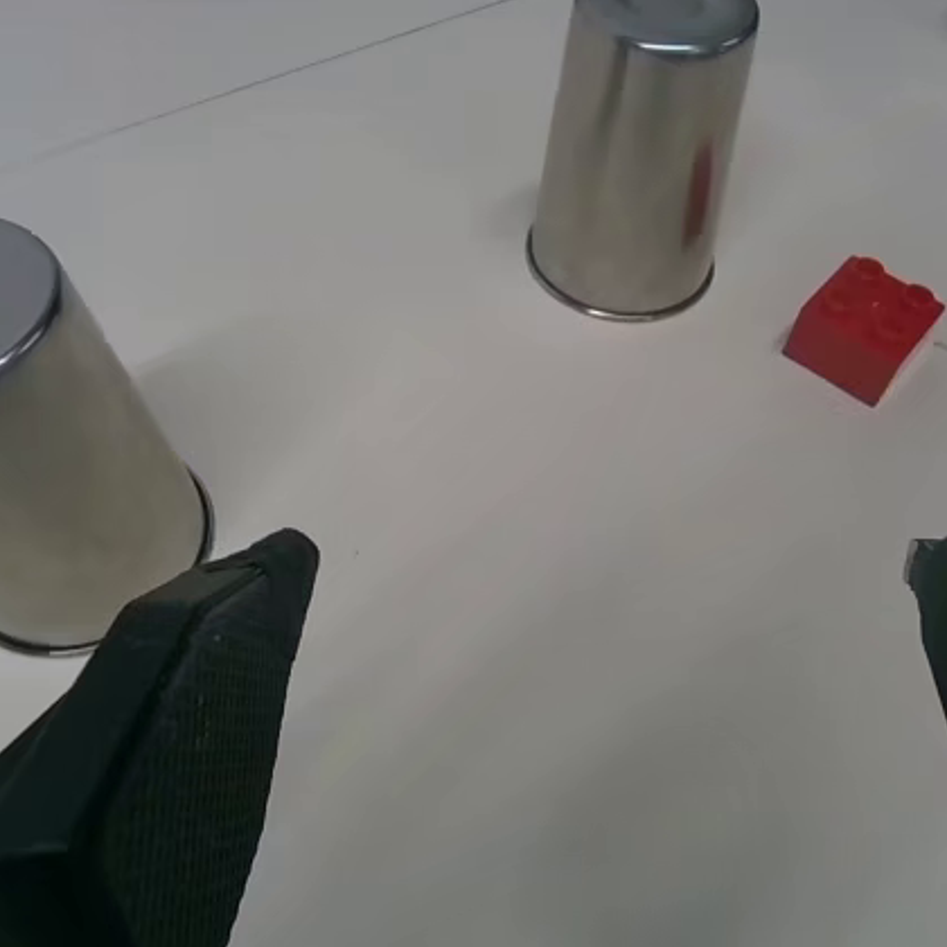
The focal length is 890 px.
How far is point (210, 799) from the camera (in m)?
0.07
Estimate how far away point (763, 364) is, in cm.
26.4
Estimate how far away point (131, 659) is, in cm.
6.8
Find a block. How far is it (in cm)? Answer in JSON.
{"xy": [866, 323], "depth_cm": 25.3}
